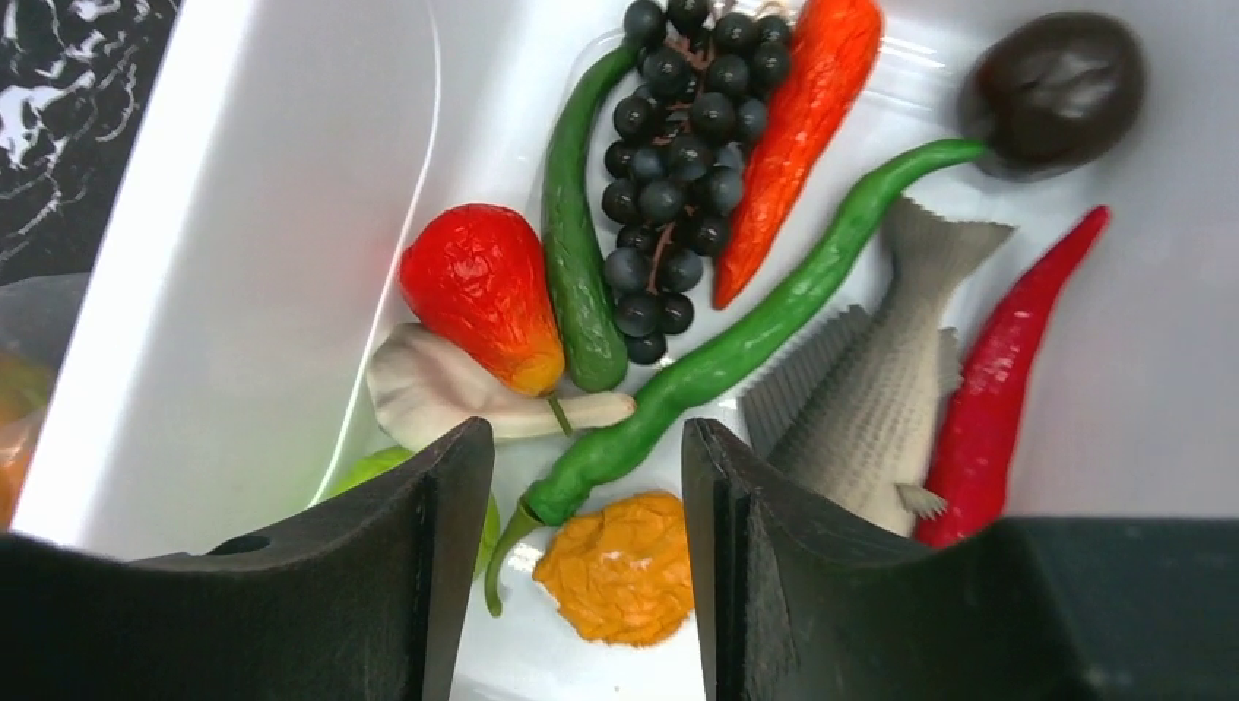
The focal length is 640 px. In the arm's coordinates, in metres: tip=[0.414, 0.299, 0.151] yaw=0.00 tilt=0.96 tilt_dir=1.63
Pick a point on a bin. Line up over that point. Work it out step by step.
Bin: pixel (342, 120)
Spot straight below the gripper: (615, 420)
Error right in the picture ≈ -0.079 m
Error up in the picture ≈ 0.094 m
Picture right, in the arm's axes = (cos(yaw), sin(yaw)) = (cos(0.00), sin(0.00)) = (1.000, 0.000)
Picture up, in the arm's axes = (-sin(yaw), cos(yaw)) = (0.000, 1.000)
Move = error right * picture right + error up * picture up = -0.079 * (1.000, 0.000) + 0.094 * (0.000, 1.000) = (-0.079, 0.094) m
New position = tip + move = (0.414, 0.299) + (-0.079, 0.094) = (0.335, 0.393) m
Length of the move = sqrt((-0.079)^2 + 0.094^2) = 0.123 m
Already lined up (within 0.02 m)? 0.123 >= 0.02, so no
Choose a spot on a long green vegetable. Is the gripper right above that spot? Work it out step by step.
Long green vegetable: pixel (604, 456)
Spot straight below the gripper: (615, 420)
Error right in the picture ≈ -0.005 m
Error up in the picture ≈ -0.015 m
Picture right, in the arm's axes = (cos(yaw), sin(yaw)) = (cos(0.00), sin(0.00)) = (1.000, 0.000)
Picture up, in the arm's axes = (-sin(yaw), cos(yaw)) = (0.000, 1.000)
Move = error right * picture right + error up * picture up = -0.005 * (1.000, 0.000) + (-0.015) * (0.000, 1.000) = (-0.005, -0.015) m
New position = tip + move = (0.414, 0.299) + (-0.005, -0.015) = (0.409, 0.284) m
Length of the move = sqrt((-0.005)^2 + (-0.015)^2) = 0.016 m
Lined up (within 0.02 m)? 0.016 < 0.02, so yes
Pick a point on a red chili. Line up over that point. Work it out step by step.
Red chili: pixel (973, 451)
Spot straight below the gripper: (615, 420)
Error right in the picture ≈ 0.143 m
Error up in the picture ≈ -0.014 m
Picture right, in the arm's axes = (cos(yaw), sin(yaw)) = (cos(0.00), sin(0.00)) = (1.000, 0.000)
Picture up, in the arm's axes = (-sin(yaw), cos(yaw)) = (0.000, 1.000)
Move = error right * picture right + error up * picture up = 0.143 * (1.000, 0.000) + (-0.014) * (0.000, 1.000) = (0.143, -0.014) m
New position = tip + move = (0.414, 0.299) + (0.143, -0.014) = (0.557, 0.285) m
Length of the move = sqrt(0.143^2 + (-0.014)^2) = 0.144 m
Already lined up (within 0.02 m)? 0.144 >= 0.02, so no
